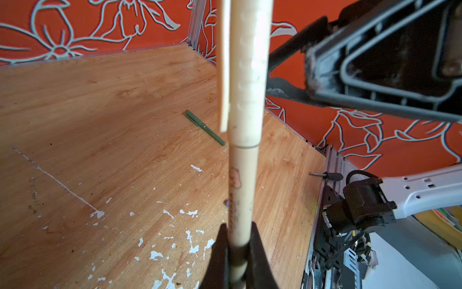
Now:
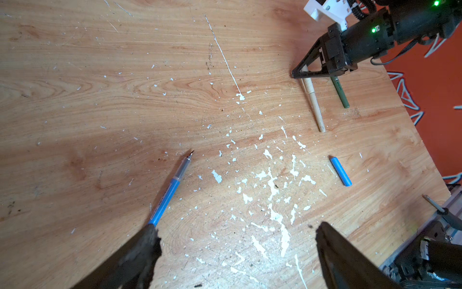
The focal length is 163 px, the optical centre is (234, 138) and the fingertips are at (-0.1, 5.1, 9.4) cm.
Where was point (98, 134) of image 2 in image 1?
out of view
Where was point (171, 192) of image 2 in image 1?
out of view
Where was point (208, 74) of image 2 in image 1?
[36, 218]
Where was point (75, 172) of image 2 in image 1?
out of view
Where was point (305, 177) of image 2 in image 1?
[207, 244]
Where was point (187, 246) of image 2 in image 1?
out of view
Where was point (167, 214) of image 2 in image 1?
out of view
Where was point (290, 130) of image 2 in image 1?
[175, 207]
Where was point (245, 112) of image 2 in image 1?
[110, 228]
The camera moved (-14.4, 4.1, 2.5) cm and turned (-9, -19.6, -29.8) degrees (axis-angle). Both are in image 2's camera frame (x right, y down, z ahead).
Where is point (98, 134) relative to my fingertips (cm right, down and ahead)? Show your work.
Match in image 1: out of view, so can't triangulate
Depth ≈ 20.5 cm
Right of the camera ≈ -17.3 cm
Down from the camera ≈ -0.5 cm
Offset = (right, down, depth) − fingertips = (-17.3, -0.5, 20.5) − (-0.1, 5.1, 9.4) = (-17.2, -5.6, 11.1) cm
Between the fingers? no
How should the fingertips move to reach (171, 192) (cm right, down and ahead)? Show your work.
Match in image 1: out of view, so can't triangulate
Depth ≈ 20.5 cm
Right of the camera ≈ -8.0 cm
Down from the camera ≈ 6.3 cm
Offset = (right, down, depth) − fingertips = (-8.0, 6.3, 20.5) − (-0.1, 5.1, 9.4) = (-7.9, 1.2, 11.1) cm
Between the fingers? no
